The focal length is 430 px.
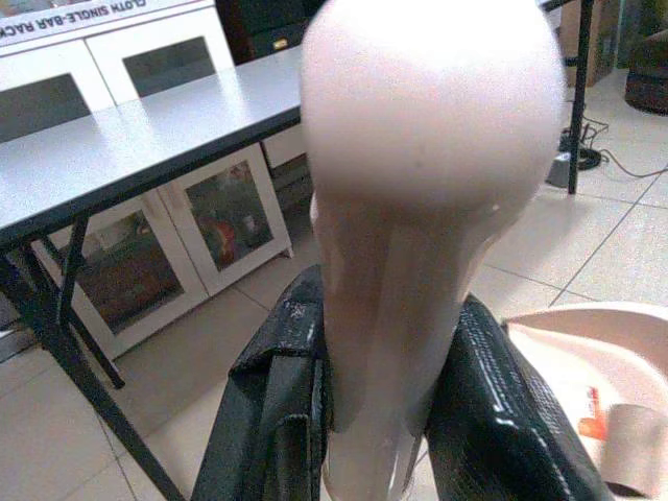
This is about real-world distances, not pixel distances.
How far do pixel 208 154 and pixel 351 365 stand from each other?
0.529m

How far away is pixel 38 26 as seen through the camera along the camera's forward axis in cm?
91.6

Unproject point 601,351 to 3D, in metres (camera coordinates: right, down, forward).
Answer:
(0.344, 0.129, 0.544)

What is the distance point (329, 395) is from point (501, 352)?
2.9 centimetres

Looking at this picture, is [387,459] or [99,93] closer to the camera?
[387,459]

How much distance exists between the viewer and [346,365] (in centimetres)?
6.6

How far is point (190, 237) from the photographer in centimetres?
123.4

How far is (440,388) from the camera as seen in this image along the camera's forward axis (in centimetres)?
6.8

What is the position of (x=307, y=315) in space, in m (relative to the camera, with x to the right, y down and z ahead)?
(-0.005, 0.011, 0.069)

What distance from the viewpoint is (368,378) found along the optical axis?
0.065 meters

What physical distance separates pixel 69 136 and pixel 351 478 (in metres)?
0.888

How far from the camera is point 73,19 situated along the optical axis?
948 millimetres

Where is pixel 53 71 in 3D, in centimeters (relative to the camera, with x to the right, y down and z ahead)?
(-63.7, -40.6, 94.8)

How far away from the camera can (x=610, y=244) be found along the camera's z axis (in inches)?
45.50

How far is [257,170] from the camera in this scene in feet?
4.310

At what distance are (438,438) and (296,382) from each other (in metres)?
0.026

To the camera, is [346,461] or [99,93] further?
[99,93]

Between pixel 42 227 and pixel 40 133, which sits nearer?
pixel 42 227

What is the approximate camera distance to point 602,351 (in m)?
0.543

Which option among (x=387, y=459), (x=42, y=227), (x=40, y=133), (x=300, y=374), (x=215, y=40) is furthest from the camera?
(x=215, y=40)

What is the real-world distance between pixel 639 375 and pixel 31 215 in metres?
0.718

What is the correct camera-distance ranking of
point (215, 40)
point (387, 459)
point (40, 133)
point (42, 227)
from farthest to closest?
1. point (215, 40)
2. point (40, 133)
3. point (42, 227)
4. point (387, 459)

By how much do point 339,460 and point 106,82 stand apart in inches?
46.18
